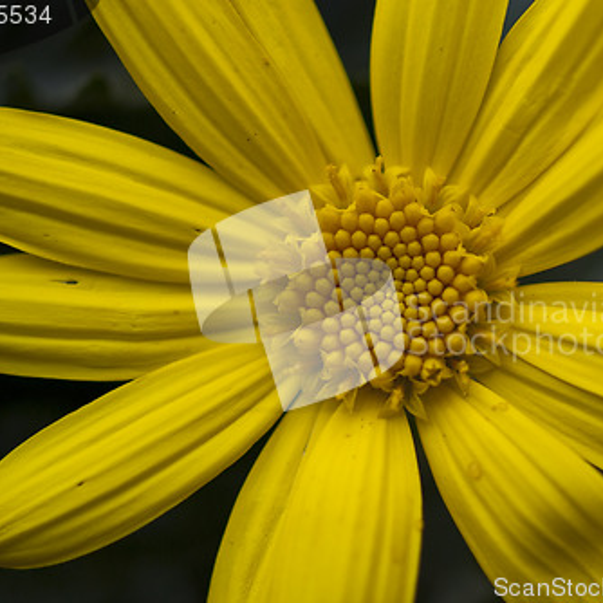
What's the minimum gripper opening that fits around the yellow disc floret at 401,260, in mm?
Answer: 17 millimeters.
